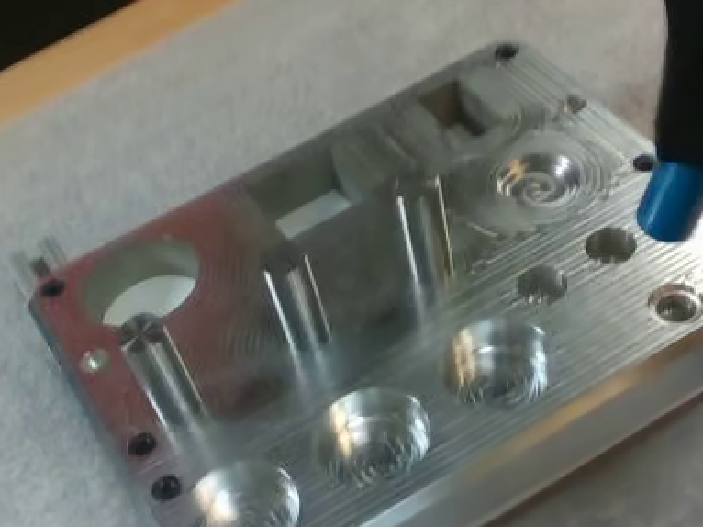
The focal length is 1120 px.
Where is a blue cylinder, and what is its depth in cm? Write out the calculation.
Pixel: (678, 193)
Endpoints: (647, 190), (702, 212)
Apparent size = sqrt((702 - 647)^2 + (212 - 190)^2) = 59 px
True size ≈ 1.6 cm
Distance from the camera = focal length * true size / apparent size = 1120 * 1.6 / 59 = 30.4 cm
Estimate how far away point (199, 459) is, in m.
0.39
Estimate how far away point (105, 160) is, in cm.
59.3
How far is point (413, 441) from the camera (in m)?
0.38
